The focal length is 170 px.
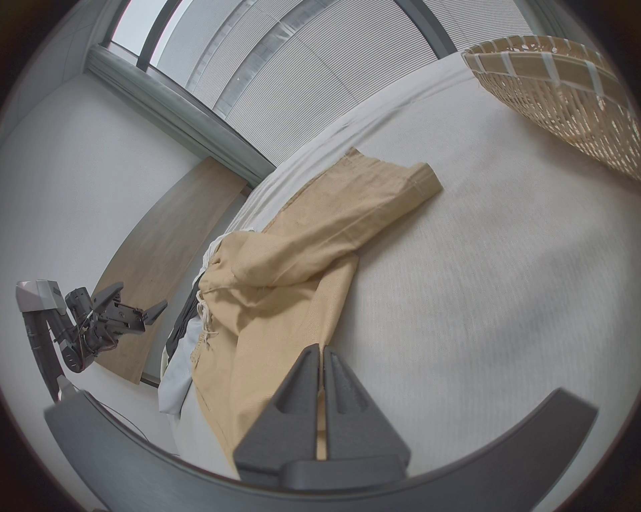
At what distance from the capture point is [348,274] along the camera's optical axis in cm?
12.7

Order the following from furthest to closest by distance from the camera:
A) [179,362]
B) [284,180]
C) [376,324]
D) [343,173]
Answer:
[284,180]
[179,362]
[343,173]
[376,324]

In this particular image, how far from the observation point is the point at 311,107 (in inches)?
34.52

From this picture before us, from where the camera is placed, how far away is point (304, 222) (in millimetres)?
260

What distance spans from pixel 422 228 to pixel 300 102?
47.93 inches

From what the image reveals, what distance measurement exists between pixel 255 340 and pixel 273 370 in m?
0.048

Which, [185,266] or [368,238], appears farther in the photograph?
[185,266]

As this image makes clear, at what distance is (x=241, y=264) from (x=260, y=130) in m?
1.295

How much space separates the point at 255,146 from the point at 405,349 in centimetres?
146.8

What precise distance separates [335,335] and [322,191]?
0.754 feet

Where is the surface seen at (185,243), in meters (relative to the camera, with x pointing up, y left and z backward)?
(0.077, 0.779, -0.846)

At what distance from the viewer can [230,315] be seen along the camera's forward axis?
19.1 centimetres

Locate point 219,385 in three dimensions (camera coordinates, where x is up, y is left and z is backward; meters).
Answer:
(-0.181, 0.142, -0.188)

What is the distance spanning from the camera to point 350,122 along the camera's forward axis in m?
0.480

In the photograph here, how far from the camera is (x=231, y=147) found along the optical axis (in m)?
1.025

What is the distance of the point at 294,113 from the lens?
0.919 metres

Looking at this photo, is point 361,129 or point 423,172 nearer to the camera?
point 423,172

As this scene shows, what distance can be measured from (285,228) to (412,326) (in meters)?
0.257

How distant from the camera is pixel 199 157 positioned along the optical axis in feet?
3.578

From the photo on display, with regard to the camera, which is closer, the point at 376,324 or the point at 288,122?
the point at 376,324

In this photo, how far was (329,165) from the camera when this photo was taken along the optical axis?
0.340 m

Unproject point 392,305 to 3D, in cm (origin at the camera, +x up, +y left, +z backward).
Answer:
(-3.1, -4.7, -10.5)

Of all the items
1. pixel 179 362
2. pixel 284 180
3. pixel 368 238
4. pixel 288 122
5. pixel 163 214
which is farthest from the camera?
pixel 288 122
